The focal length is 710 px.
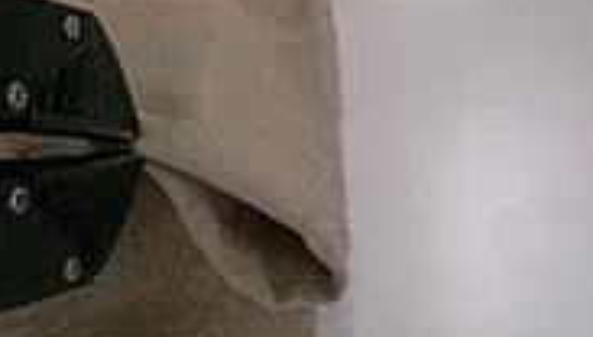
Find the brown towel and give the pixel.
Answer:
(221, 63)

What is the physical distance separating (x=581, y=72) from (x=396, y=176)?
0.240 metres

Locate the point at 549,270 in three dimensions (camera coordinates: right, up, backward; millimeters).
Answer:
(152, -62, -411)

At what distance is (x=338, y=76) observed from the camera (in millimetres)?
403

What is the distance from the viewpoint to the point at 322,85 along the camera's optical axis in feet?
1.288

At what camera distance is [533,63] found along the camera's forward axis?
0.531 metres

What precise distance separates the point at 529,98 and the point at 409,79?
0.104 meters

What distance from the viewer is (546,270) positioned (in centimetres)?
41.0

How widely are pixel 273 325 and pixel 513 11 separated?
1.230 ft

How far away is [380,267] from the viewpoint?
1.208 feet

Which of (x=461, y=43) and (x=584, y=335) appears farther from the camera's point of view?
(x=461, y=43)

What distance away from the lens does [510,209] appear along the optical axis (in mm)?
430

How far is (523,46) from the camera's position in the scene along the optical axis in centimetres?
53.9

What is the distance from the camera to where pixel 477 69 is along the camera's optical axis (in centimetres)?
50.0

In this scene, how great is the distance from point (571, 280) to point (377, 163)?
0.457 feet

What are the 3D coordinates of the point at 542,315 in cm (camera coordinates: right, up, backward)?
(14.0, -8.4, -39.0)
